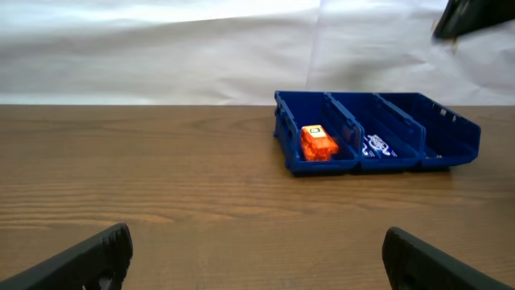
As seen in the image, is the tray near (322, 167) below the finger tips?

no

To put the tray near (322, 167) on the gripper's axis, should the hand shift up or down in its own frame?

down

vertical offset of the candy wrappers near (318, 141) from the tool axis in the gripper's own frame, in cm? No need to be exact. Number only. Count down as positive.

+10

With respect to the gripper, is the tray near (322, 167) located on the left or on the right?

right

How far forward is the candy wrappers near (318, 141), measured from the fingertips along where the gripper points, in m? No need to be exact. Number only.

0.30

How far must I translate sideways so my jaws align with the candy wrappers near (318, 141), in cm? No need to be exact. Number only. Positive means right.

+8

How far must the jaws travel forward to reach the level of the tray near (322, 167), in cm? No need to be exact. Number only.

26

